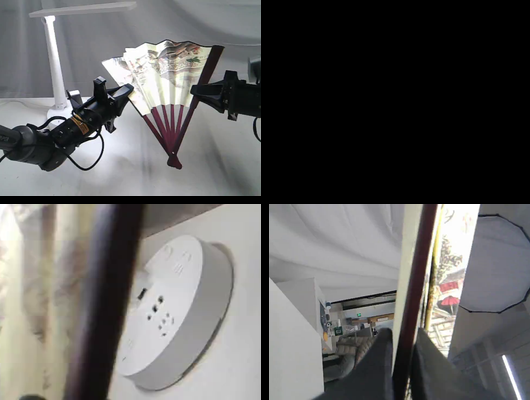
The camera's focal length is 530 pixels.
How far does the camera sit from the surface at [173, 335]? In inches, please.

Around 16.8 in.

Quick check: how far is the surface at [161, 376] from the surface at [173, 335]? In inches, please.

Around 1.6 in.

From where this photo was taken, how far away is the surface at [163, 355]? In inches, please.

Around 17.1 in.

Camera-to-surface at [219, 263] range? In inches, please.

Around 17.6 in.

